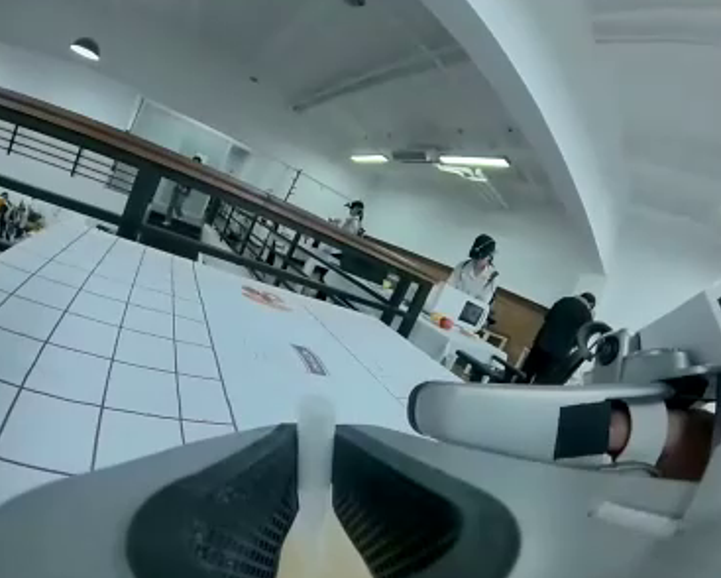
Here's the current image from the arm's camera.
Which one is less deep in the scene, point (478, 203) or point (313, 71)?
Point (313, 71)
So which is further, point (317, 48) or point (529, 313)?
Point (529, 313)
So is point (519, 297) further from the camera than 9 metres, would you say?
Nope
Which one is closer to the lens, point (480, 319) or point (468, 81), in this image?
Point (480, 319)
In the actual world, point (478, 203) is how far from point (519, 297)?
1.64 metres
